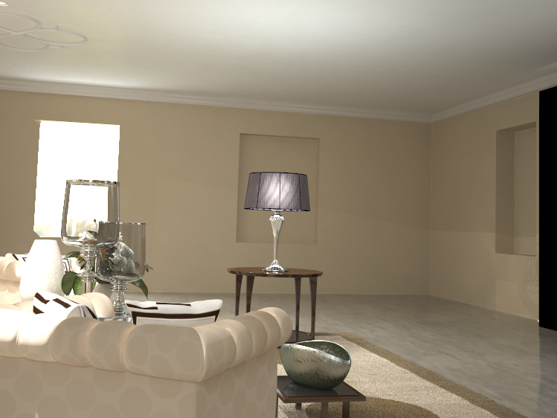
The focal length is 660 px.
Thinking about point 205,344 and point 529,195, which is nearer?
point 205,344

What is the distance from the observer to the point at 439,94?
744 centimetres

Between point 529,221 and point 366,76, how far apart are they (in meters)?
2.31

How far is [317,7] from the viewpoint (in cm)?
459

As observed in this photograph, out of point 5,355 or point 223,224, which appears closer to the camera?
point 5,355

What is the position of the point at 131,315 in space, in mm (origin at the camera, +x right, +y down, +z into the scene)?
(-406, 295, 1834)

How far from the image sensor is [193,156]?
7.90 metres

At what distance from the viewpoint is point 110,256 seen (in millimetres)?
3036

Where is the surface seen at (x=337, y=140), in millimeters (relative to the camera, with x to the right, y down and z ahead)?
(755, -876, 8350)

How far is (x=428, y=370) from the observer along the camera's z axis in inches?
153

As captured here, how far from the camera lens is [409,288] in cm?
856

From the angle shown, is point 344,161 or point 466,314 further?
point 344,161

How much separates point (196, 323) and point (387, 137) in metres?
6.95

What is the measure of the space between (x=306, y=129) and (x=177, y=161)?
5.50ft

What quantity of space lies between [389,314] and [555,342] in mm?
1660

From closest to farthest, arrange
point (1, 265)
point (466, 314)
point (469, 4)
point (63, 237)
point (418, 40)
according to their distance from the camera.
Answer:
point (63, 237)
point (1, 265)
point (469, 4)
point (418, 40)
point (466, 314)

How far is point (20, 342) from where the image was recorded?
183cm

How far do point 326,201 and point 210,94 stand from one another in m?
1.97

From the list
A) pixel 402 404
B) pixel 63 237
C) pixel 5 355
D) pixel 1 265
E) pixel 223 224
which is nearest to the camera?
pixel 5 355

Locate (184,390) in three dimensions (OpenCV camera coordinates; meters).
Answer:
(-0.24, 0.46, 1.70)

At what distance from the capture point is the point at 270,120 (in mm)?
8136

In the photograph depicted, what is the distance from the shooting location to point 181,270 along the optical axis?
7843 millimetres

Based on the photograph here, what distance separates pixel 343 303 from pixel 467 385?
372 cm
